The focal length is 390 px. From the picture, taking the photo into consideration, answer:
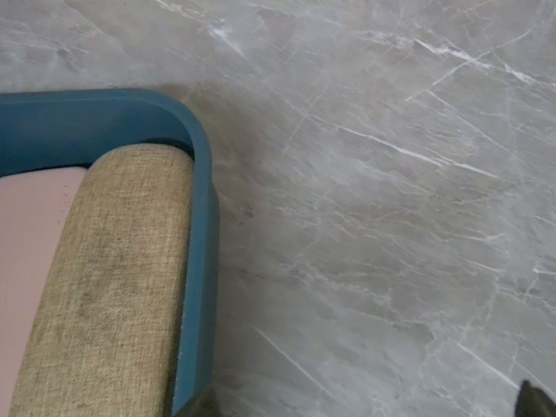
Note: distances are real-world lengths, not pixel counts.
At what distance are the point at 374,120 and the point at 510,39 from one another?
146mm

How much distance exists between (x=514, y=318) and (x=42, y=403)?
0.24 metres

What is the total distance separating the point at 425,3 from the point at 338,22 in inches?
3.27

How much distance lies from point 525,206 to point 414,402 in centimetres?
14.3

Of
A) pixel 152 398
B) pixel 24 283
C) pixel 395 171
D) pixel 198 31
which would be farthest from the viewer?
pixel 198 31

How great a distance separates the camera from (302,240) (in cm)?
26.5

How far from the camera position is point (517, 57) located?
0.970 feet

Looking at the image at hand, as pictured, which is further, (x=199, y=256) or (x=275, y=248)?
(x=275, y=248)

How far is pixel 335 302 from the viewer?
0.24 metres

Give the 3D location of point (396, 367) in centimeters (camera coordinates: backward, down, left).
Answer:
(-22.4, 8.7, -7.0)

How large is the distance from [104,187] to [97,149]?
0.203 ft

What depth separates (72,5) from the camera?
0.39m

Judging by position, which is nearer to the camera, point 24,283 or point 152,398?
point 152,398

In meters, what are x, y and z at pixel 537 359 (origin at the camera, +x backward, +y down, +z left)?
(-0.210, 0.084, -0.153)

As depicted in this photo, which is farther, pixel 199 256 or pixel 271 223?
pixel 271 223

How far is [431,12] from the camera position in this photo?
1.082 ft

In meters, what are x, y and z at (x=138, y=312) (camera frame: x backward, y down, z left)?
(-0.188, 0.041, 0.057)

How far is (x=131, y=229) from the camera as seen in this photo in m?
0.21

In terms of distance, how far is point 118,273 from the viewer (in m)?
0.20

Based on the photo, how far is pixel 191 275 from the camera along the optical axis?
19.0 cm

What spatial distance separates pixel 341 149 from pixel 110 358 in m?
0.18

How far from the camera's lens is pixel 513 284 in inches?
8.98

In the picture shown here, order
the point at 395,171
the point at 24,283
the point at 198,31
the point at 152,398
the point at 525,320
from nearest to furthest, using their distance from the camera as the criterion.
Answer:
the point at 152,398
the point at 525,320
the point at 24,283
the point at 395,171
the point at 198,31
